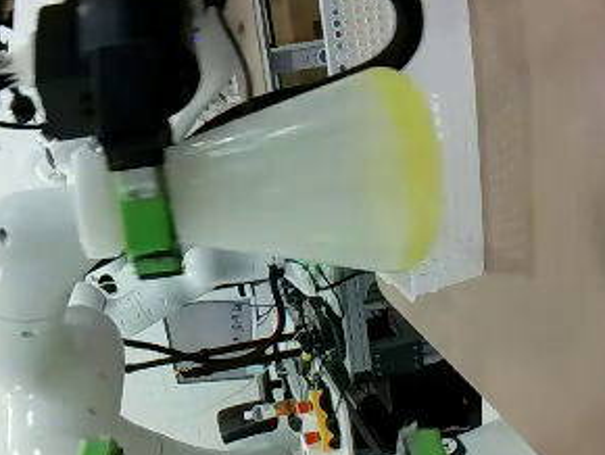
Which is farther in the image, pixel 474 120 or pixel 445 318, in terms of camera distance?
pixel 445 318

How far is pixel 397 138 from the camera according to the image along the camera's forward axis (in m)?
0.328

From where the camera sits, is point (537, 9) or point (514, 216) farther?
point (514, 216)

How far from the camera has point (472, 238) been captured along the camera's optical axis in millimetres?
661

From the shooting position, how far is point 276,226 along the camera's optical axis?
0.344m

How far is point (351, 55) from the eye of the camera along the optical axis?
2.568 feet

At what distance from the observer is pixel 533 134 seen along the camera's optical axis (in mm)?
543

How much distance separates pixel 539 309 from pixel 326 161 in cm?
32.1

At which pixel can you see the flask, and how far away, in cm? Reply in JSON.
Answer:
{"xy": [284, 201], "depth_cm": 33.9}

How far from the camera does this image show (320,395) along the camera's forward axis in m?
2.156

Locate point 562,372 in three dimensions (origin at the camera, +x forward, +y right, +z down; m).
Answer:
(0.556, 0.204, 0.110)

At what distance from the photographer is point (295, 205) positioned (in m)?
0.338

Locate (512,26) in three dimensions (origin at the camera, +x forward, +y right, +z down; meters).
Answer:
(0.539, 0.158, -0.151)

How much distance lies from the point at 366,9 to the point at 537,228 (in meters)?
0.325

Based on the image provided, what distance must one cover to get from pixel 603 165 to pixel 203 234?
267mm

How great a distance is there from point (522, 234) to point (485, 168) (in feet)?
0.250

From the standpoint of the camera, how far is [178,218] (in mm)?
347
